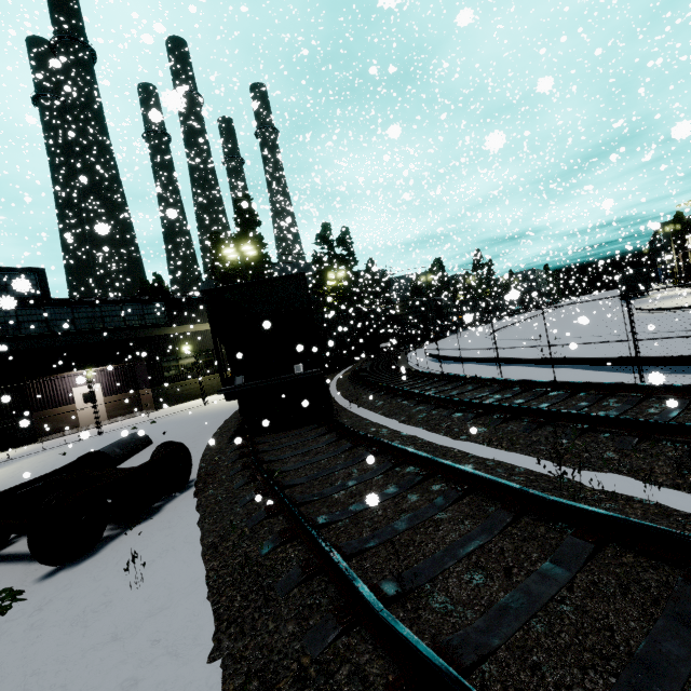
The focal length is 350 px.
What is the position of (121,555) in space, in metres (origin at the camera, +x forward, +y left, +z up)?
(4.72, 3.06, -2.87)

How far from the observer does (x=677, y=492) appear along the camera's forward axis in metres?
3.73

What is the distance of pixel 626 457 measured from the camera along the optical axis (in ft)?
15.0

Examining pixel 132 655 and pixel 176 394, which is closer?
pixel 132 655

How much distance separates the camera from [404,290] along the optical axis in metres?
78.4

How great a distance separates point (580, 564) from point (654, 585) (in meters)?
0.46

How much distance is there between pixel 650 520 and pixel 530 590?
156 centimetres

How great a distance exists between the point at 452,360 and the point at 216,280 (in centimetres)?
3196

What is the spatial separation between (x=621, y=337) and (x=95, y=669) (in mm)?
18133

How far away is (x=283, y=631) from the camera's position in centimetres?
281

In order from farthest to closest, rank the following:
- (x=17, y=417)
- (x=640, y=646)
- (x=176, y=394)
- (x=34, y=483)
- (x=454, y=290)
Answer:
1. (x=454, y=290)
2. (x=176, y=394)
3. (x=17, y=417)
4. (x=34, y=483)
5. (x=640, y=646)

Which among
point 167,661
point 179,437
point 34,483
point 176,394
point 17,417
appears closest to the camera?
point 167,661

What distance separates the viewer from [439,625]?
8.36 ft

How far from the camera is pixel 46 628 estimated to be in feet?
11.6

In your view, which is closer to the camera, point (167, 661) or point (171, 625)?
point (167, 661)

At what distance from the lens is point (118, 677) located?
2.77 meters

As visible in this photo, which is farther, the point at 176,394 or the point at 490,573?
the point at 176,394

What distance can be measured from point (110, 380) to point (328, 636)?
2582 centimetres

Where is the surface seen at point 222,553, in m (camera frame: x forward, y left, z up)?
(4.21, 1.49, -2.53)

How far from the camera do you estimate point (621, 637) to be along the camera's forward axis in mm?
2215

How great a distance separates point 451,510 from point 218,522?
332 centimetres

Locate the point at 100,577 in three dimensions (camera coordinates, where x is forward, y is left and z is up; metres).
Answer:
(4.30, 3.04, -2.88)

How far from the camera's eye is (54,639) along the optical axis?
3.34 metres
